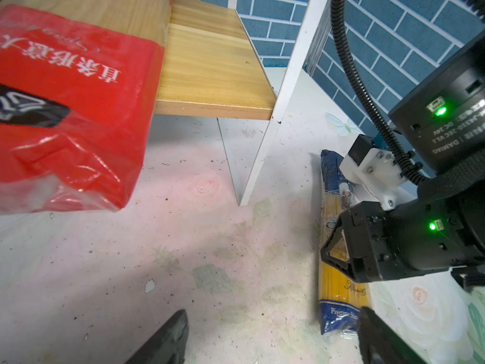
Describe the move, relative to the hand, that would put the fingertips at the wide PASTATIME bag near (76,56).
101 millimeters to the left, 100 millimeters up, 61 millimeters forward
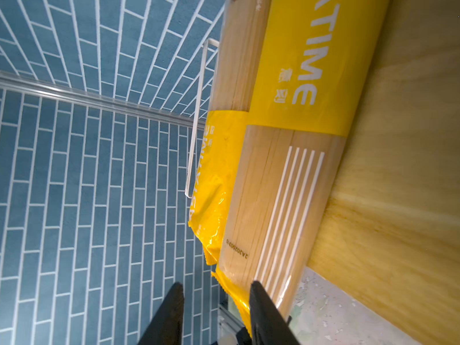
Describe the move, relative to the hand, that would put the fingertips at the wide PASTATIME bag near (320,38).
69 millimeters to the right, 106 millimeters up, 85 millimeters forward
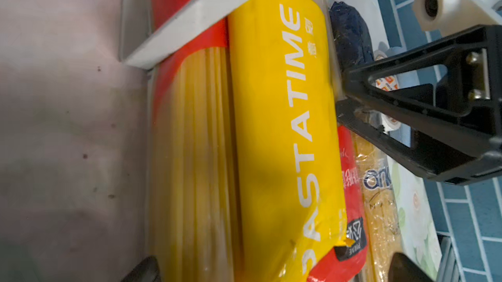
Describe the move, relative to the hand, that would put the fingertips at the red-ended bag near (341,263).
43 millimeters to the right, 71 millimeters down, 46 millimeters forward
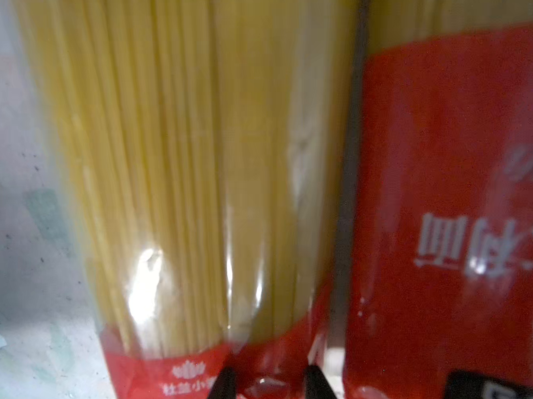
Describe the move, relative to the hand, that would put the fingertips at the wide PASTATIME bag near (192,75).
17 millimeters to the left, 88 millimeters up, 8 millimeters forward
